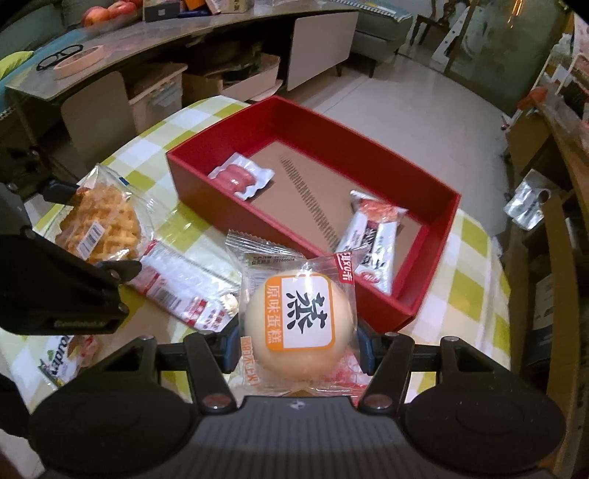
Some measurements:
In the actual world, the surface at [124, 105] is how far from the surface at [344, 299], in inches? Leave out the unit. 18
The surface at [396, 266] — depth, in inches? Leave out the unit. 12
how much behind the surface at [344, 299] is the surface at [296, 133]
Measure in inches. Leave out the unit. 10
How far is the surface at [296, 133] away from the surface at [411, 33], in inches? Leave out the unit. 123
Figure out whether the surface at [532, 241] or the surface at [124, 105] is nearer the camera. surface at [124, 105]
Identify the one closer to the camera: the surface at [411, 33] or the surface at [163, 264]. surface at [163, 264]
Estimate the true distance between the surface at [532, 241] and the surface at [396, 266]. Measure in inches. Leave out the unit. 23
